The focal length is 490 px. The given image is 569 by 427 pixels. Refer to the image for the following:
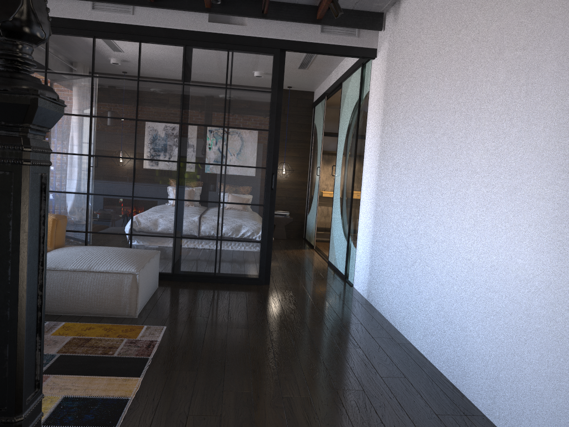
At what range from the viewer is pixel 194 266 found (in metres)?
4.96

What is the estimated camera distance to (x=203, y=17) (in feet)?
15.5

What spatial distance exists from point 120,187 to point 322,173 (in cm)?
501

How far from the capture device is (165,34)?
186 inches

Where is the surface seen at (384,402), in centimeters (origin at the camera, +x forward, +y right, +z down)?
(252, 51, 95)

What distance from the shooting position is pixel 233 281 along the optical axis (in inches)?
197

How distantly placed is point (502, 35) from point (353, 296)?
2.91 meters

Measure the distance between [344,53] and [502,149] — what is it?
2.80 metres

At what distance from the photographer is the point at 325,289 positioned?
5049mm

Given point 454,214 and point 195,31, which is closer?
point 454,214

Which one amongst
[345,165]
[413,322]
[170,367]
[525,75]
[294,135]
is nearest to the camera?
[525,75]

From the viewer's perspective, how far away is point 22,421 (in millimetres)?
1229

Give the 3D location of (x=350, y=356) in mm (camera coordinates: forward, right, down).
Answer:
(3152, 421, 895)

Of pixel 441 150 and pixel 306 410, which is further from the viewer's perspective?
pixel 441 150

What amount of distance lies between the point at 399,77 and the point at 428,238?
1.57 metres

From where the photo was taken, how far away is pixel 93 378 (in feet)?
8.34

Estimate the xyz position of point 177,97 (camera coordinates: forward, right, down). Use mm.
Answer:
(4804, -1043, -1161)

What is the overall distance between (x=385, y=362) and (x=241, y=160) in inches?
101

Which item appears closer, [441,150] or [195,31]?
[441,150]

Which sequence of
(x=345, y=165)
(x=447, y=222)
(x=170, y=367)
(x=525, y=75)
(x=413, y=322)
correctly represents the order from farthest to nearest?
(x=345, y=165)
(x=413, y=322)
(x=447, y=222)
(x=170, y=367)
(x=525, y=75)

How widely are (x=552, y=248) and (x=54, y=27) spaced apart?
4.59 meters

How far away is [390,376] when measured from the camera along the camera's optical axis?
9.41 feet

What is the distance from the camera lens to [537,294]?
82.8 inches
